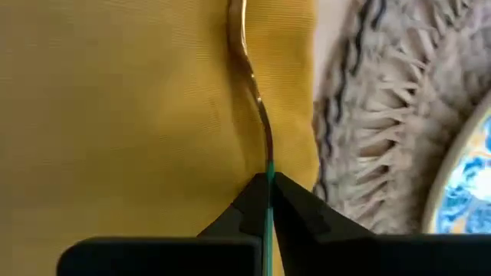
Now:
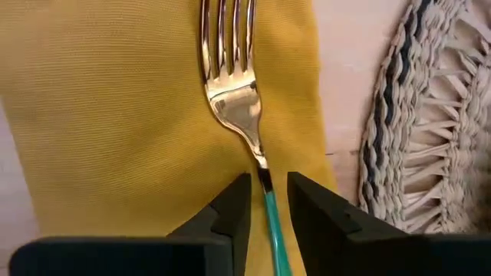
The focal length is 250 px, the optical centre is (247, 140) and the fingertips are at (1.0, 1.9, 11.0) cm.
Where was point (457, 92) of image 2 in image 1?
[424, 51]
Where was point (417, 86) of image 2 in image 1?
[389, 35]
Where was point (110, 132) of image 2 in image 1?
out of view
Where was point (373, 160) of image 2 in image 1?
[331, 115]
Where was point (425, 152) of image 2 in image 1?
[384, 113]
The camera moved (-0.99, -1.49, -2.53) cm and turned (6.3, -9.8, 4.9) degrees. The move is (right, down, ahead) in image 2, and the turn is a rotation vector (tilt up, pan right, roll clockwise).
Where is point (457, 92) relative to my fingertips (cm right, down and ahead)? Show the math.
In image 1: (424, 51)
Lens distortion: small
Without the rotation = (424, 51) rotated by (-6.3, 9.8, -4.9) degrees = (480, 52)
Disparity in y = 52 - 92 = -40 px
Pixels from centre = 52 - 140 = -88 px
Depth = (focal length * move down - pixels from centre * move ahead) / disparity = (250 * (-1.49) - (-88) * (-2.53)) / (-40) = (-372.5 - 222.64) / (-40) = -595.14 / (-40) = 14.9 cm
Right of the camera ≈ 12.7 cm
Down from the camera ≈ -2.9 cm
Offset = (right, down, depth) - fingertips = (12.7, -2.9, 14.9) - (1.0, 1.9, 11.0) = (11.7, -4.8, 3.9) cm
If I closed now, would that point be between the fingertips? no
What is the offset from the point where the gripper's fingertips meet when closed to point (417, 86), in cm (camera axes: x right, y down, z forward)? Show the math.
In image 1: (389, 35)
Lens distortion: small
Without the rotation = (389, 35) rotated by (-6.3, 9.8, -4.9) degrees = (434, 42)
Disparity in y = 42 - 86 = -44 px
Pixels from centre = 42 - 140 = -98 px
Depth = (focal length * move down - pixels from centre * move ahead) / disparity = (250 * (-1.49) - (-98) * (-2.53)) / (-44) = (-372.5 - 247.94) / (-44) = -620.44 / (-44) = 14.1 cm
Right of the camera = (x - centre x) * depth / focal length = (417 - 247) * 14.1 / 250 = 9.6 cm
Down from the camera = (y - centre y) * depth / focal length = (86 - 140) * 14.1 / 250 = -3.0 cm
Offset = (right, down, depth) - fingertips = (9.6, -3.0, 14.1) - (1.0, 1.9, 11.0) = (8.6, -4.9, 3.1) cm
If I closed now, would that point be between the fingertips? no
